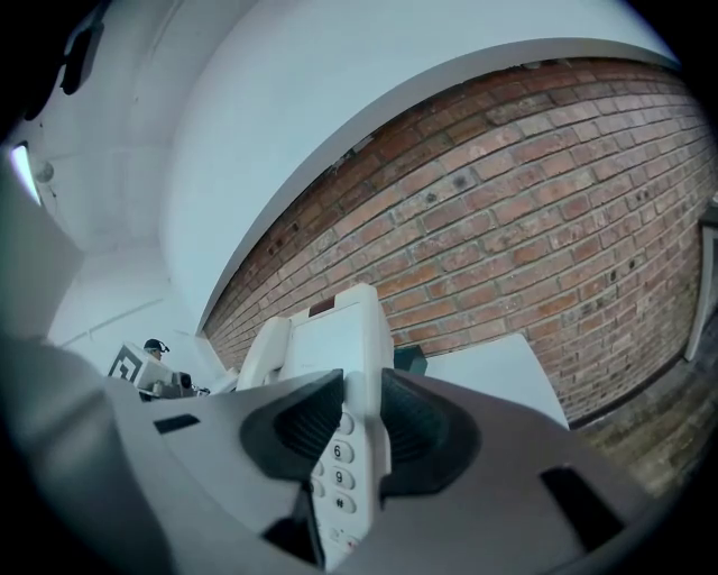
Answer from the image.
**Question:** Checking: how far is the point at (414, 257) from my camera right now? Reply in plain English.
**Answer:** It's roughly 46.5 cm from the lens.

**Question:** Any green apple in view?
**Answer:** no

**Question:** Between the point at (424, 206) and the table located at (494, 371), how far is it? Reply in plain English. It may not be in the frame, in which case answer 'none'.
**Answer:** Approximately 46.1 cm.

